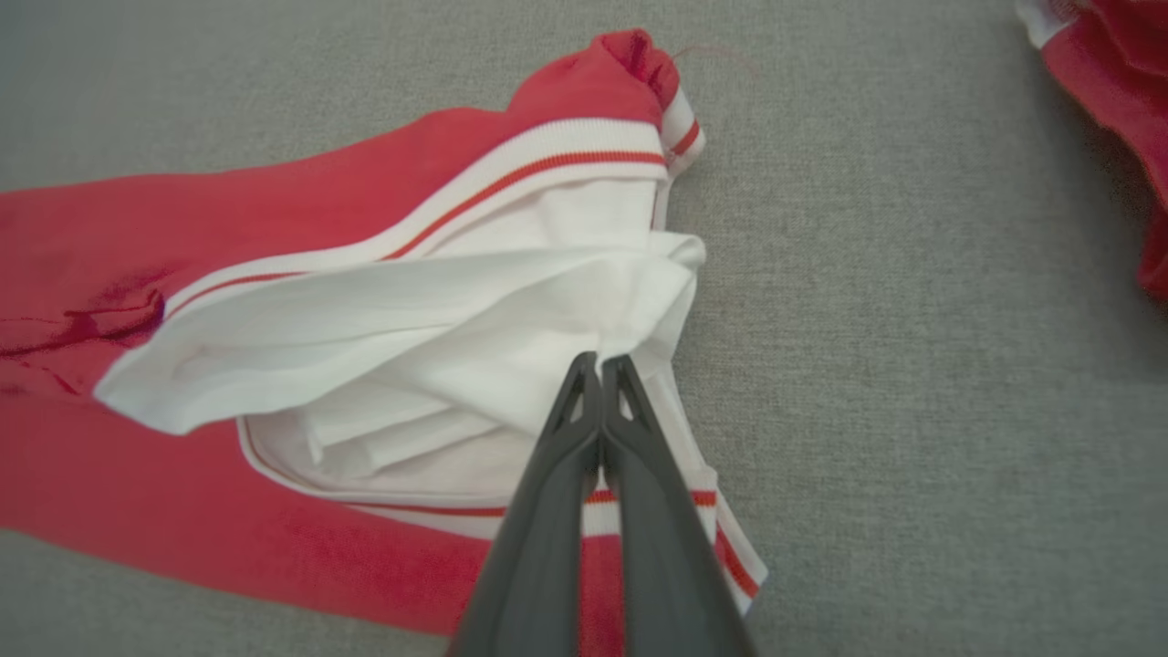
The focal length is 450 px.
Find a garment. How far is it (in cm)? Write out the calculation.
Location: (151, 261)
Opposite edges: (327, 153), (393, 623)
Size in the image = √((393 - 327)² + (623 - 153)²) = 475 px
Physical size ≈ 16.5 cm
Depth = focal length · physical size / size in the image = 450 · 16.5 / 475 = 15.6 cm
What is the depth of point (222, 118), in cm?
21.9
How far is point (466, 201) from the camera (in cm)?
12.6
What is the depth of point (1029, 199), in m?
0.14
